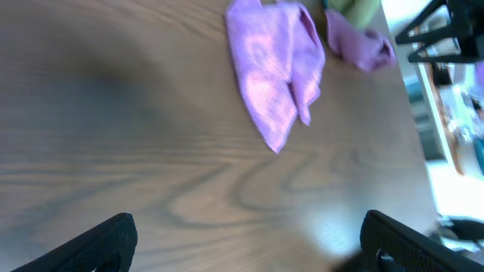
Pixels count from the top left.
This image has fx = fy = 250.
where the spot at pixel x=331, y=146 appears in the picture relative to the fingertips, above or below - above
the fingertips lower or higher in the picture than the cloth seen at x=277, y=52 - lower
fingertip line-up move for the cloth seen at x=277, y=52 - right: 55 mm / up: 20 mm
